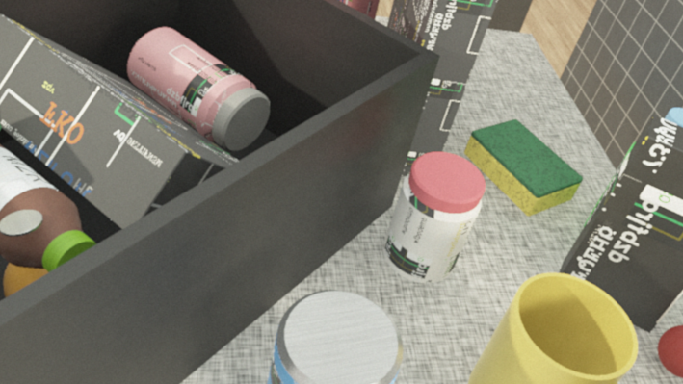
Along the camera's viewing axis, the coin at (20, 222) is 38 cm out.
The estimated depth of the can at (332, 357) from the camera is 37 cm.
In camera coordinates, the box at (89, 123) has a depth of 43 cm.
